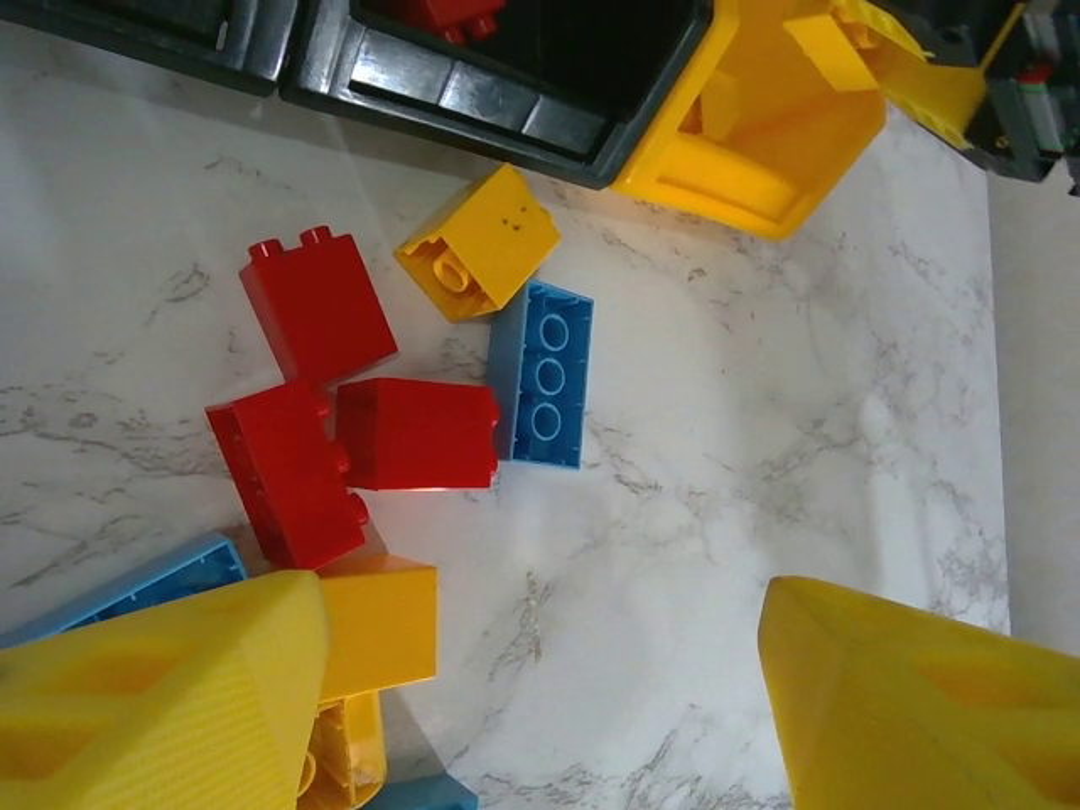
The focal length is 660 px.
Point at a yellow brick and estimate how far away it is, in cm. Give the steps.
Position in the image: (478, 253)
Endpoints: (429, 295), (538, 203)
Apparent size = √((538 - 429)² + (295 - 203)²) = 143 px
Real size ≈ 4.8 cm
Depth = focal length · real size / apparent size = 660 · 4.8 / 143 = 22.2 cm
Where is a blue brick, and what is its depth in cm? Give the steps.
Position in the image: (537, 353)
Endpoints: (530, 462), (545, 283)
Apparent size = √((545 - 530)² + (462 - 283)²) = 180 px
Real size ≈ 6.3 cm
Depth = focal length · real size / apparent size = 660 · 6.3 / 180 = 23.1 cm
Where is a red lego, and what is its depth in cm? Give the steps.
Position in the image: (313, 296)
Endpoints: (294, 251), (344, 376)
Apparent size = √((344 - 294)² + (376 - 251)²) = 135 px
Real size ≈ 3.8 cm
Depth = focal length · real size / apparent size = 660 · 3.8 / 135 = 18.6 cm
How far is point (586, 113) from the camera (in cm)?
22.2
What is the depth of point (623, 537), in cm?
28.2
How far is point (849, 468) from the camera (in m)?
0.406
